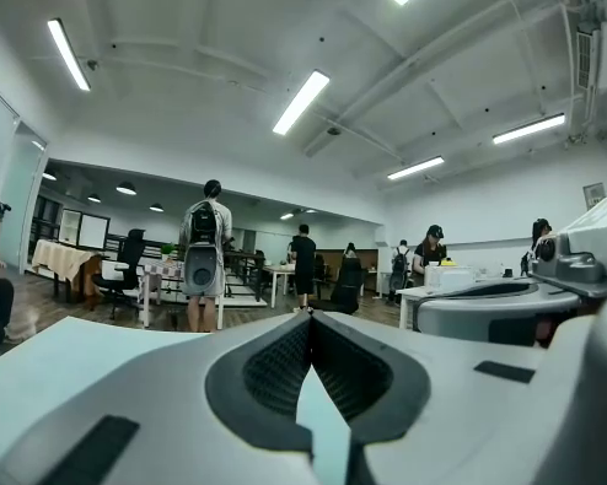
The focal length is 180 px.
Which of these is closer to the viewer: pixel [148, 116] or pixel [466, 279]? pixel [466, 279]
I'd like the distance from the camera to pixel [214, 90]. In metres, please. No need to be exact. 2.5
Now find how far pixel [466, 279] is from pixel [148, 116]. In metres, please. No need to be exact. 5.3
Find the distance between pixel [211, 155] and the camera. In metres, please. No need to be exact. 3.1
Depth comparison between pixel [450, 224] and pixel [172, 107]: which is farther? pixel [450, 224]
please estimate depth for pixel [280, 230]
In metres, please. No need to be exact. 5.9
